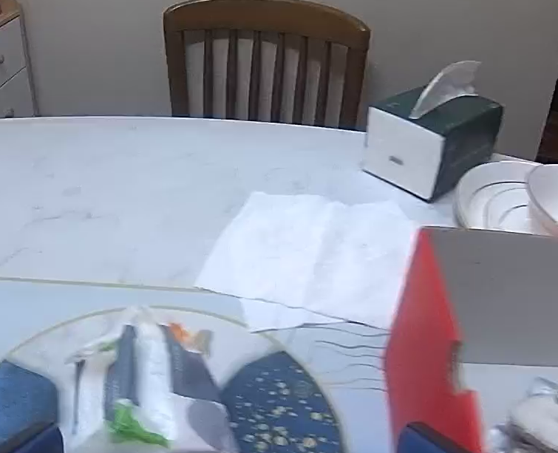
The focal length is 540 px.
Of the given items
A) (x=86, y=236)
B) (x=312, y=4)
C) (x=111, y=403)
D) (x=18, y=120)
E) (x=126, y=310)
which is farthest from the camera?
(x=312, y=4)

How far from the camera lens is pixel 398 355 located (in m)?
0.316

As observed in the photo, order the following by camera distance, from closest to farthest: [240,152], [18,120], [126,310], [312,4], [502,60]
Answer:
[126,310] → [240,152] → [18,120] → [312,4] → [502,60]

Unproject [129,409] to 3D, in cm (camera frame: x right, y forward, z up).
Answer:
(-7.4, 25.5, -9.0)

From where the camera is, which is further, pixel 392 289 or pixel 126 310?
pixel 392 289

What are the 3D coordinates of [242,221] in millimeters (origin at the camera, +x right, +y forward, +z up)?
(-32, 481, 5)

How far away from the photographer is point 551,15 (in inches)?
44.40

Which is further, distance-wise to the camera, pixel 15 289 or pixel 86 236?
pixel 86 236

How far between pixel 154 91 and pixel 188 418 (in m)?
1.143

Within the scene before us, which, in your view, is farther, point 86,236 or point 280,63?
point 280,63

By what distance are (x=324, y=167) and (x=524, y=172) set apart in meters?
0.204

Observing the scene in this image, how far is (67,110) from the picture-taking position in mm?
1324

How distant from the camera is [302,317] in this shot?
38.9 centimetres

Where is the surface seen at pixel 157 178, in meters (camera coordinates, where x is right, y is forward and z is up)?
(-0.120, 0.538, 0.049)

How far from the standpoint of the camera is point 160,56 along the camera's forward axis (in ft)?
4.084

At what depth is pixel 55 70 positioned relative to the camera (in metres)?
1.262

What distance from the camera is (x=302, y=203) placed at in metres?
0.501

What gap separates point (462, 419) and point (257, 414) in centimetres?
15.0

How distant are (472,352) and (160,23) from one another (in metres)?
1.090

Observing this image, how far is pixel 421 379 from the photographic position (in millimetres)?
266

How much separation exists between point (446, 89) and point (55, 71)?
1.052m

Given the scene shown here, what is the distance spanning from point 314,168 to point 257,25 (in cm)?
70.7

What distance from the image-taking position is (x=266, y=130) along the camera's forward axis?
0.638 m
